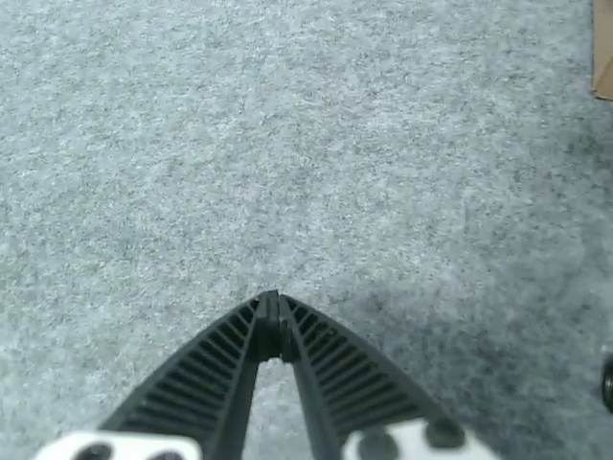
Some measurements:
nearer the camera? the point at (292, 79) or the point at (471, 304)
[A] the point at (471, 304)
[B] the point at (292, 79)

A

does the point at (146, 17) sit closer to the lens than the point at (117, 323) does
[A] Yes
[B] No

B

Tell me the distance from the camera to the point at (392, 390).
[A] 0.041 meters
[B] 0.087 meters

B

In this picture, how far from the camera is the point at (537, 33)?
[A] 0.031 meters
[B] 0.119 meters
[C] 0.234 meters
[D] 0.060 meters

C

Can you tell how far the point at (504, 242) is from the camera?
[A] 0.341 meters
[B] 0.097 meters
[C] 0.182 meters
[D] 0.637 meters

C

